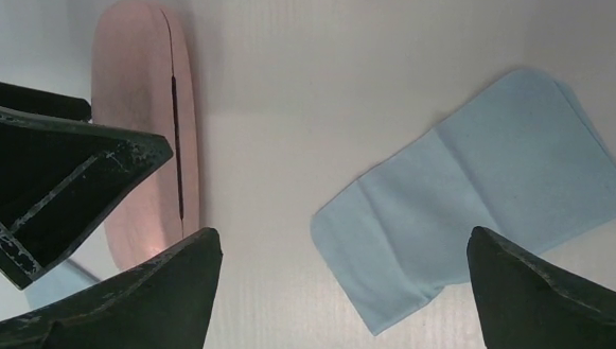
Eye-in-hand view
Depth comparison of pixel (548, 66) and pixel (311, 306): the farther is pixel (311, 306).
Seen from the camera, of pixel (19, 168) and pixel (363, 93) the further one is pixel (363, 93).
As the crow flies, pixel (311, 306) to pixel (567, 241) is 13.1 cm.
Pixel (567, 241) is at a depth of 17.1 cm.
From where the picture was taken, pixel (148, 50) is about 24.3 cm away.
